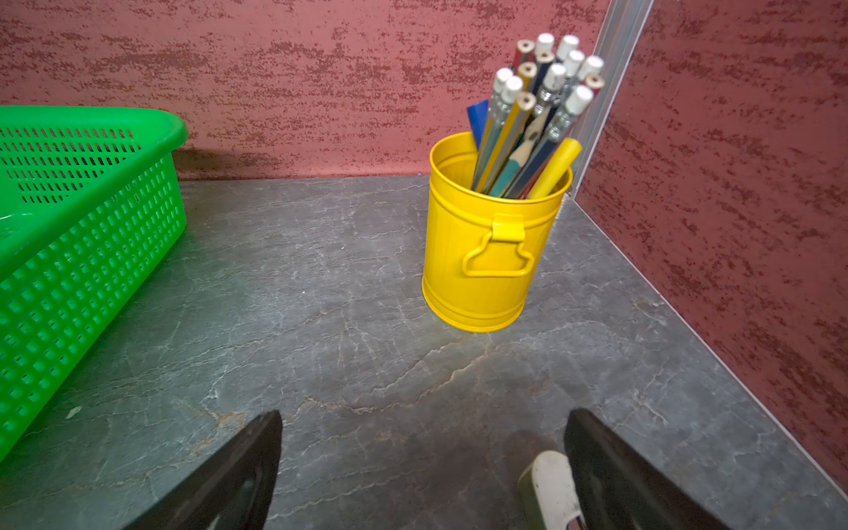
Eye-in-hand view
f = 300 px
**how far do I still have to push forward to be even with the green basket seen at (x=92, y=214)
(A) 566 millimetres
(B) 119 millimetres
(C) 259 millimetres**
B

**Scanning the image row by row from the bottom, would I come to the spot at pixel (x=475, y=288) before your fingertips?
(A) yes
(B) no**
B

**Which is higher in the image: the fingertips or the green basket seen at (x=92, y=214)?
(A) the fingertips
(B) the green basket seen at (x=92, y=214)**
B

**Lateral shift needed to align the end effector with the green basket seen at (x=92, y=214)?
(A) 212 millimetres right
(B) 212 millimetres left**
B

